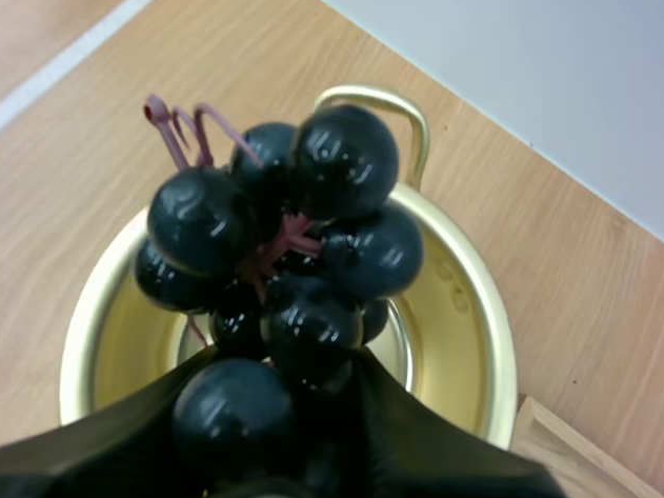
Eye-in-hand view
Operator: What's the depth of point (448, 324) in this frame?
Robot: Approximately 18.1 cm
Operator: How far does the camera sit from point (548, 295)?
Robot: Approximately 24.6 cm
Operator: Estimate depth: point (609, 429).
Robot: Approximately 22.8 cm
